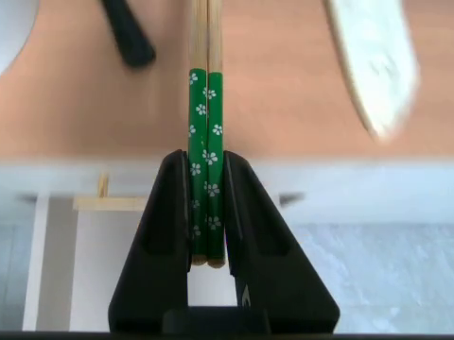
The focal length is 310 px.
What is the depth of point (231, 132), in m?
0.195
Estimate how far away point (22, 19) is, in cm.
19.7
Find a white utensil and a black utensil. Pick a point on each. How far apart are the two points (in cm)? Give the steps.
White utensil: pixel (372, 65), depth: about 19.8 cm
Black utensil: pixel (125, 34), depth: about 19.6 cm
Difference in the image plane: about 16.0 cm
Depth difference = 19.8 - 19.6 = 0.2 cm
Total distance = sqrt(difference in the image plane^2 + depth difference^2) = sqrt(16.0^2 + 0.2^2) = 16.0 cm
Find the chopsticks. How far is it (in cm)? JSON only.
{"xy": [207, 112], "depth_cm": 15.0}
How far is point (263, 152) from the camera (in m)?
0.191
